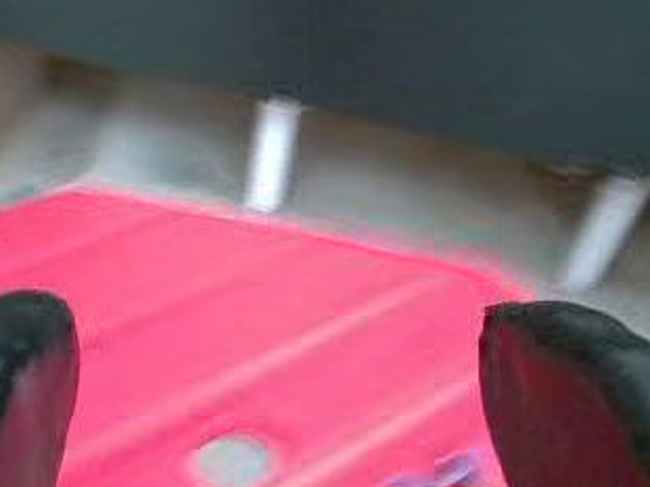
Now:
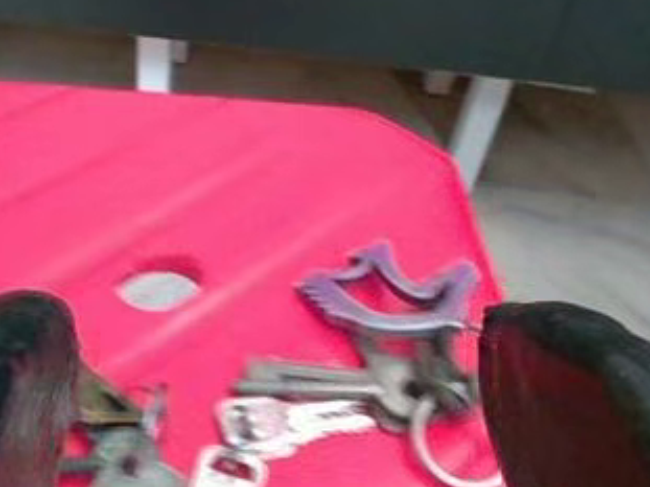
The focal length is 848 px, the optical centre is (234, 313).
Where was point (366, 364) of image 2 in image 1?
out of view
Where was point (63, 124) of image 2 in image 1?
[162, 252]
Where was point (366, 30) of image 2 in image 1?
[499, 120]
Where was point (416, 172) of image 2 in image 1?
hidden
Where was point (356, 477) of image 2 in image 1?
out of view
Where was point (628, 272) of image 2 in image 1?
out of view
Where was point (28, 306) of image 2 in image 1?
on the gripper
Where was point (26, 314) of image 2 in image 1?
on the gripper
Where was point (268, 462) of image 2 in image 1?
out of view
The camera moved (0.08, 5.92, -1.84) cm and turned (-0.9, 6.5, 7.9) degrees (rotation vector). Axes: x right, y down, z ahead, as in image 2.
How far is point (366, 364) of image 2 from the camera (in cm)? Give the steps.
In image 1: out of view, so can't triangulate
Estimated depth ~ 28.5 cm
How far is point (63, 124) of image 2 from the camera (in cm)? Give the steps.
In image 1: (162, 252)
Lens distortion: small
With the camera's turn undone = (162, 252) rotated by (0.9, -6.5, -7.9) degrees = (55, 255)
Disparity in y = 255 - 124 = 131 px
Pixels from centre = 255 - 313 = -58 px
Depth = (focal length * move down - pixels from centre * move ahead) / disparity = (848 * 5.92 - (-58) * (-1.84)) / 131 = (5020.16 - 106.72) / 131 = 4913.44 / 131 = 37.5 cm
